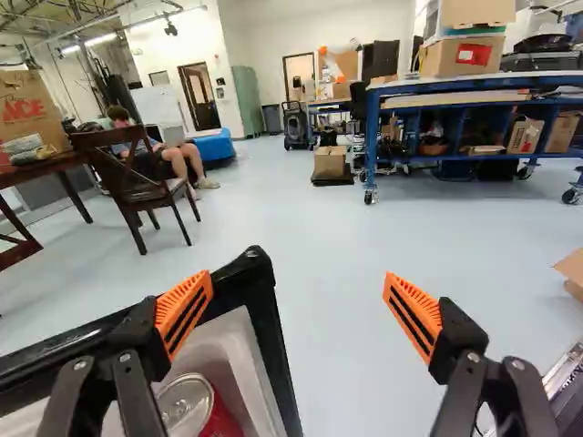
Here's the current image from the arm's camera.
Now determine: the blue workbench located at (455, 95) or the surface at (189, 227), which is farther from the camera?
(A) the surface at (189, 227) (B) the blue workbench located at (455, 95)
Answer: A
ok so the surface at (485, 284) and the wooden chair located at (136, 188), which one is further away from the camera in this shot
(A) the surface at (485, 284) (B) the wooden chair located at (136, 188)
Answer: B
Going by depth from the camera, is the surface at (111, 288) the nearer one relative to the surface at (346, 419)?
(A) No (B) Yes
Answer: A
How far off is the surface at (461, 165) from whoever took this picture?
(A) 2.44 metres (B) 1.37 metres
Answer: A
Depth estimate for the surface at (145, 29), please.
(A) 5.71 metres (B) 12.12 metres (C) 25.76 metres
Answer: A
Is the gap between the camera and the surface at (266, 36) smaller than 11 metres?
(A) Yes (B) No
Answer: A
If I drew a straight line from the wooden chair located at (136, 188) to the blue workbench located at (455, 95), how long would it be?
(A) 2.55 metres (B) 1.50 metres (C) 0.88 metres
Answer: A
